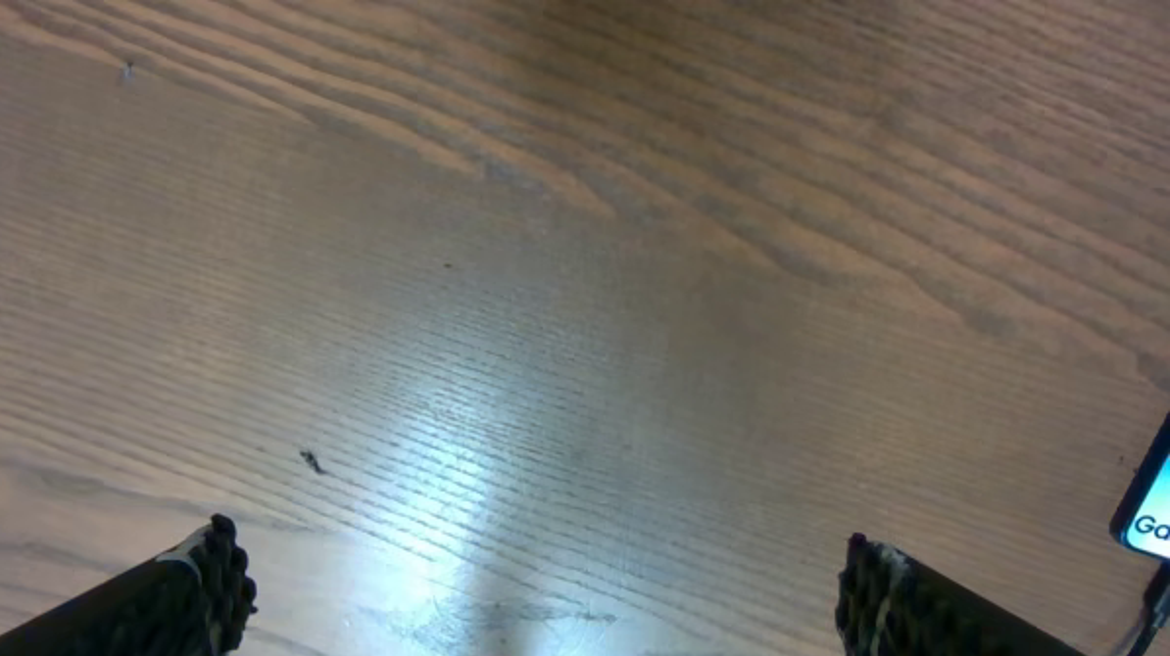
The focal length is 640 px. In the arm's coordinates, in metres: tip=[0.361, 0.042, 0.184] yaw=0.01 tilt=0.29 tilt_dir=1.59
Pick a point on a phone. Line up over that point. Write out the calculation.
Phone: pixel (1141, 519)
Going straight down, the gripper lands at: (547, 357)
Gap right in the picture ≈ 0.273 m
Gap up in the picture ≈ -0.072 m
Picture right, in the arm's axes = (cos(yaw), sin(yaw)) = (cos(0.01), sin(0.01)) = (1.000, 0.010)
Picture up, in the arm's axes = (-sin(yaw), cos(yaw)) = (-0.010, 1.000)
Move = gap right × picture right + gap up × picture up = 0.273 × (1.000, 0.010) + (-0.072) × (-0.010, 1.000) = (0.274, -0.069) m
Target = tip + move = (0.361, 0.042) + (0.274, -0.069) = (0.635, -0.027) m
Length of the move = √(0.274² + (-0.069)²) = 0.283 m
Lined up already (within 0.02 m)? 0.283 ≥ 0.02, so no
